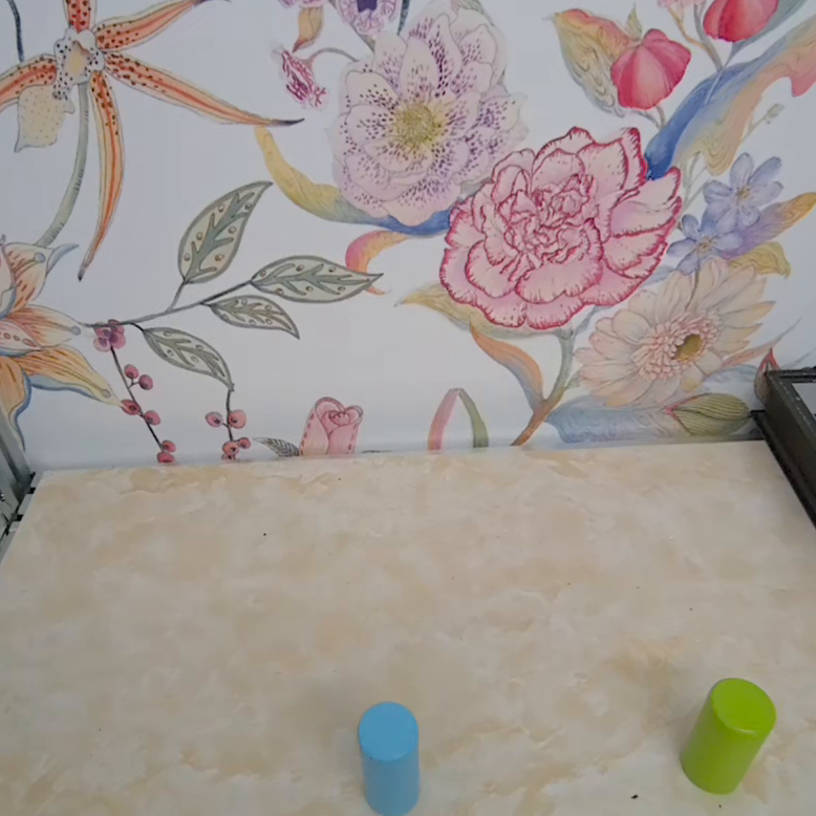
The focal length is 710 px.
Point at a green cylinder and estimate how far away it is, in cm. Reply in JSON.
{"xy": [735, 723], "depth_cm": 33.2}
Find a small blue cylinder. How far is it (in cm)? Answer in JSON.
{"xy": [386, 735], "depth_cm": 33.8}
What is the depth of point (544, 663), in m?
0.43
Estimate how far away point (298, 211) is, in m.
0.47
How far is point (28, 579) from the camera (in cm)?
49.7
